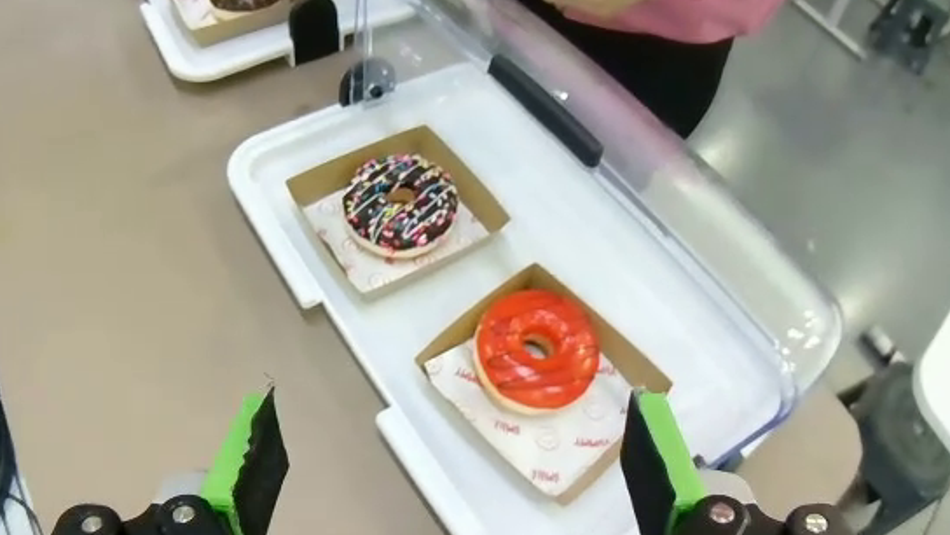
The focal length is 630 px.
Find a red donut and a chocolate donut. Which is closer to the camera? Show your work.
Red donut: pixel (540, 322), depth ≈ 45.1 cm
Chocolate donut: pixel (400, 200), depth ≈ 51.5 cm
Comparison: 45.1 < 51.5
Closer to the camera: red donut
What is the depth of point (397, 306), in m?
0.49
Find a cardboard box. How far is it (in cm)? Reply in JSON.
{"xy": [327, 179], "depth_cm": 53.1}
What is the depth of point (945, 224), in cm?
196.3
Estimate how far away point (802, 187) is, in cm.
197.0
